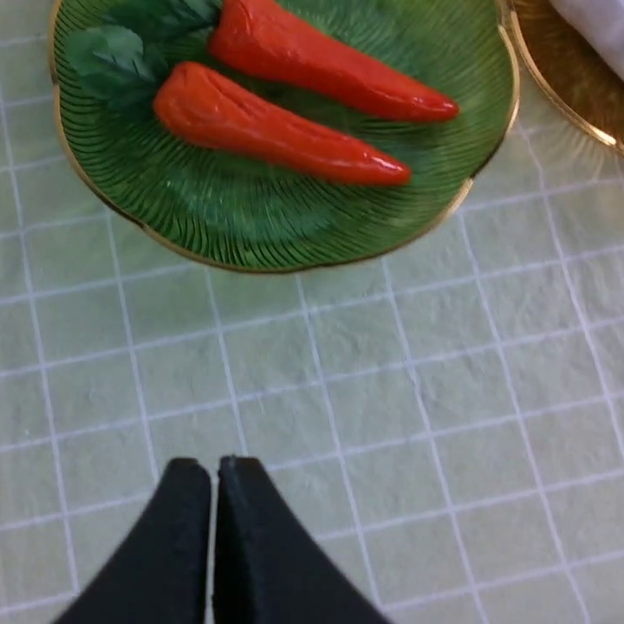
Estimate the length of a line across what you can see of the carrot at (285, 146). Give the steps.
Real size: about 12.0 cm
Opposite edges: (160, 87), (365, 184)
Size in the image = sqrt((365 - 160)^2 + (184 - 87)^2) = 227 px
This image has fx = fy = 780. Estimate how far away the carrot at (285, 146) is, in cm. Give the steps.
Depth = focal length * real size / size in the image = 780 * 12.0 / 227 = 41.2 cm
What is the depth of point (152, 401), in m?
0.407
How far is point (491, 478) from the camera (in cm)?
40.1
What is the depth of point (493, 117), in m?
0.415
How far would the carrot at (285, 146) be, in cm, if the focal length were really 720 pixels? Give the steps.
Depth = focal length * real size / size in the image = 720 * 12.0 / 227 = 38.1 cm
